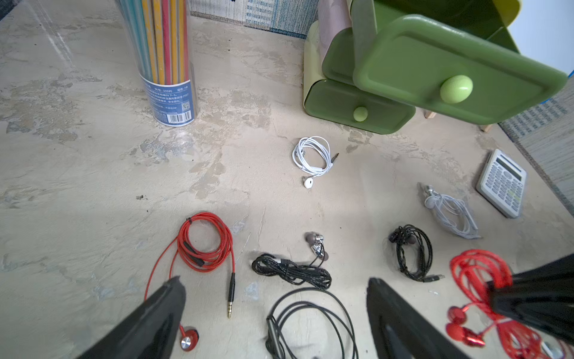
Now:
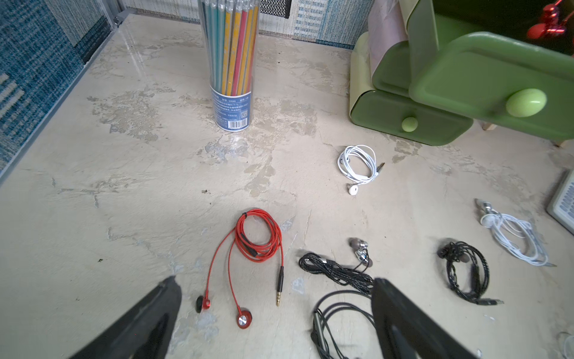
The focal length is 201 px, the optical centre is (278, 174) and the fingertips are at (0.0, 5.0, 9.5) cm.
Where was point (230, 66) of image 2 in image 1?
[157, 49]
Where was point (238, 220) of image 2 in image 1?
[182, 227]
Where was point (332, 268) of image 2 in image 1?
[287, 267]
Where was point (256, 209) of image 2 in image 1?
[204, 212]
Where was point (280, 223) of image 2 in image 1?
[231, 225]
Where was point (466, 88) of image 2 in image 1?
[404, 75]
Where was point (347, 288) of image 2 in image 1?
[303, 286]
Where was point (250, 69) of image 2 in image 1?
[185, 53]
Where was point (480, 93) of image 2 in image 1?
[417, 80]
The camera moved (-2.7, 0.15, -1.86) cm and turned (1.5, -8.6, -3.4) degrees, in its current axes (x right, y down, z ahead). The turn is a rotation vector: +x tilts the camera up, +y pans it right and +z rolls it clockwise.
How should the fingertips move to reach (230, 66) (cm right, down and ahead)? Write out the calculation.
In image 1: (157, 49)
Lens distortion: small
With the camera's turn undone = (157, 49) rotated by (-1.5, 8.6, 3.4) degrees = (203, 59)
Disparity in x = 203 - 230 = -27 px
Pixels from centre = 203 - 278 = -75 px
Depth = (focal length · move right - pixels from centre · move ahead) / disparity = (201 · (-2.7) - (-75) · (-1.86)) / (-27) = (-542.7 - 139.5) / (-27) = -682.2 / (-27) = 25.3 cm
Right of the camera ≈ -6.0 cm
Down from the camera ≈ -12.8 cm
From the fingertips = (right, down, depth) - fingertips = (-6.0, -12.8, 25.3) - (0.0, 5.0, 9.5) = (-6.0, -17.8, 15.8) cm
Is that point where the fingertips would close? no
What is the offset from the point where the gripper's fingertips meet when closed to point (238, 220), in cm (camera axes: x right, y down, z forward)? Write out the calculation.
In image 1: (182, 227)
Lens distortion: small
With the camera's turn undone = (182, 227) rotated by (-1.5, 8.6, 3.4) degrees = (213, 225)
Disparity in x = 213 - 238 = -25 px
Pixels from centre = 213 - 278 = -65 px
Depth = (focal length · move right - pixels from centre · move ahead) / disparity = (201 · (-2.7) - (-65) · (-1.86)) / (-25) = (-542.7 - 120.9) / (-25) = -663.6 / (-25) = 26.5 cm
Right of the camera ≈ -5.2 cm
Down from the camera ≈ 5.7 cm
From the fingertips = (right, down, depth) - fingertips = (-5.2, 5.7, 26.5) - (0.0, 5.0, 9.5) = (-5.2, 0.7, 17.0) cm
Is that point where the fingertips would close? no
